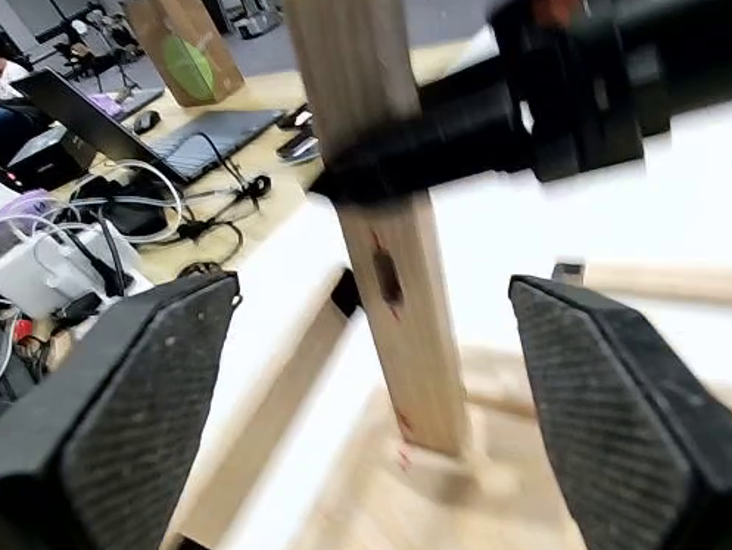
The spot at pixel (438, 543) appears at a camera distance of 21 centimeters.
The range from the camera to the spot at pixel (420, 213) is 16 centimeters.
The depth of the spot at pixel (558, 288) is 8 centimeters.
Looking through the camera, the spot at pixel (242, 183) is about 66 centimeters away.
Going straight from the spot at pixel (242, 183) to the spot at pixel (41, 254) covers 26 centimeters.
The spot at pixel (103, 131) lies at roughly 74 centimeters from the camera.
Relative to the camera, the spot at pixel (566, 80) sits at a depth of 11 centimeters.
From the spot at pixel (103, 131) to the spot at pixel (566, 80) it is 81 centimeters.
